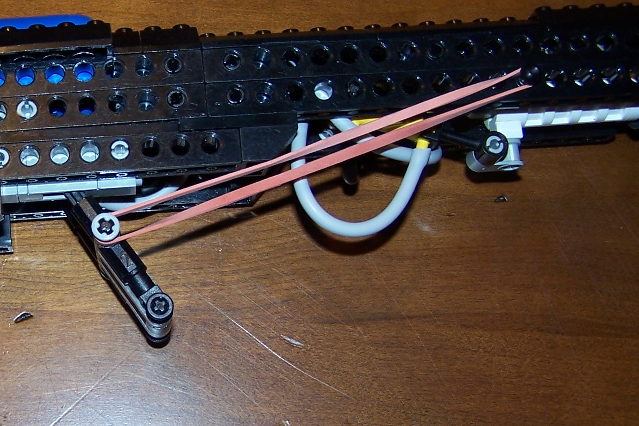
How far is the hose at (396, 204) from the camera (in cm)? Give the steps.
Opposite edges: (292, 149), (440, 150)
Physical span ≈ 4.1 cm
Apparent span = √((440 - 292)² + (150 - 149)²) = 148 px
Focal length ≈ 1310 px
Distance from the camera = focal length · physical span / apparent span = 1310 · 4.1 / 148 = 36.3 cm
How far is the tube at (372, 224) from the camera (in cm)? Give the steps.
Opposite edges: (291, 149), (440, 150)
Physical span ≈ 4.1 cm
Apparent span = √((440 - 291)² + (150 - 149)²) = 149 px
Distance from the camera = focal length · physical span / apparent span = 1310 · 4.1 / 149 = 36.0 cm
